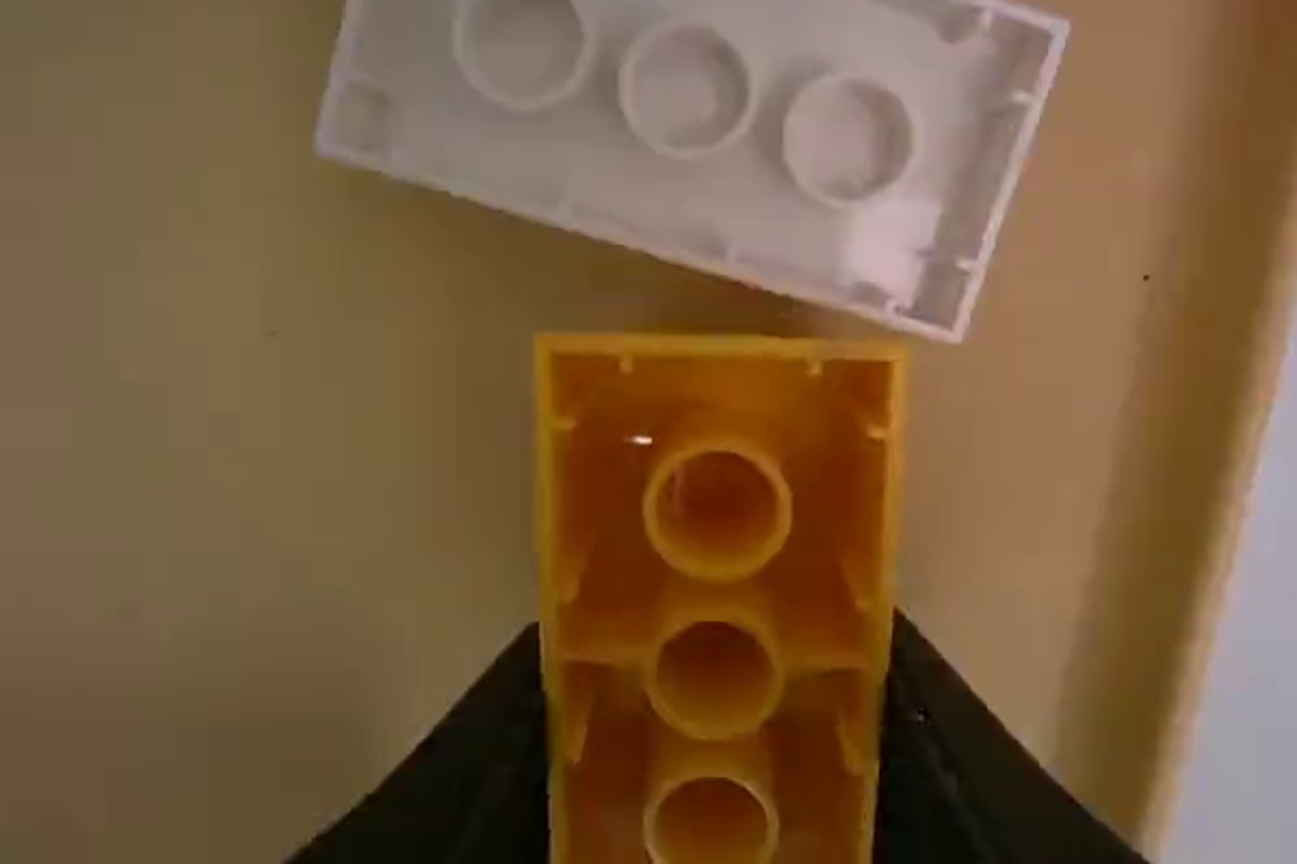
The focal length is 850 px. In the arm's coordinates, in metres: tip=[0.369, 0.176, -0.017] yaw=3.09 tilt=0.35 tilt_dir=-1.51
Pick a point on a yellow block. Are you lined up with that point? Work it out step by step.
Yellow block: pixel (715, 605)
Spot straight below the gripper: (715, 659)
Gap right in the image ≈ 0.000 m
Gap up in the image ≈ 0.013 m
Image right, in the arm's axes = (cos(yaw), sin(yaw)) = (cos(3.09), sin(3.09)) = (-0.999, 0.052)
Image up, in the arm's axes = (-sin(yaw), cos(yaw)) = (-0.052, -0.999)
Move = gap right · image right + gap up · image up = 0.000 · (-0.999, 0.052) + 0.013 · (-0.052, -0.999) = (-0.001, -0.013) m
New position = tip + move = (0.369, 0.176) + (-0.001, -0.013) = (0.368, 0.163) m
Length of the move = √((-0.001)² + (-0.013)²) = 0.013 m
Lined up (within 0.02 m)? 0.013 < 0.02, so yes
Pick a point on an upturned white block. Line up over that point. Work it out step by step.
Upturned white block: pixel (683, 96)
Spot straight below the gripper: (715, 659)
Gap right in the image ≈ -0.003 m
Gap up in the image ≈ 0.060 m
Image right, in the arm's axes = (cos(yaw), sin(yaw)) = (cos(3.09), sin(3.09)) = (-0.999, 0.052)
Image up, in the arm's axes = (-sin(yaw), cos(yaw)) = (-0.052, -0.999)
Move = gap right · image right + gap up · image up = -0.003 · (-0.999, 0.052) + 0.060 · (-0.052, -0.999) = (0.000, -0.060) m
New position = tip + move = (0.369, 0.176) + (0.000, -0.060) = (0.369, 0.116) m
Length of the move = √(0.000² + (-0.060)²) = 0.060 m
Lined up to begin with (within 0.02 m)? 0.060 ≥ 0.02, so no
